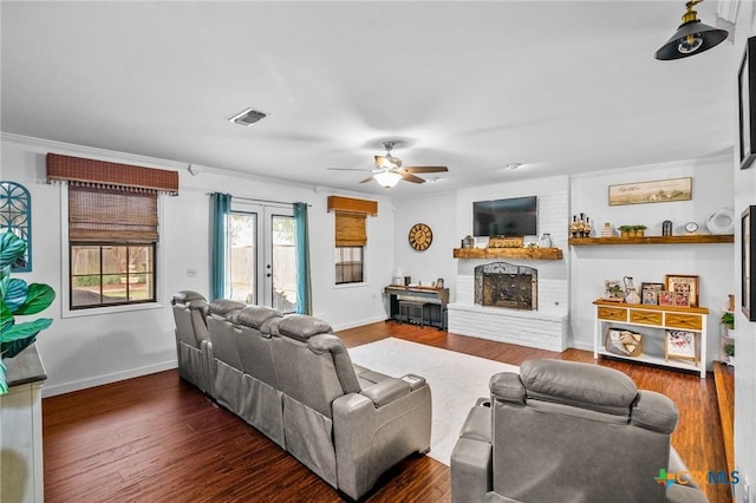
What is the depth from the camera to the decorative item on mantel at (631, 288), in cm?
483.6
